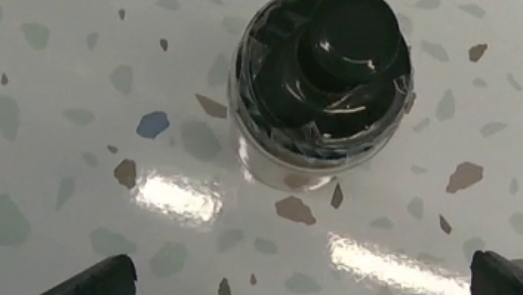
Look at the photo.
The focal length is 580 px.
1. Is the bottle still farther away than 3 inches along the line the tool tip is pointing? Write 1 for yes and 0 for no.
0
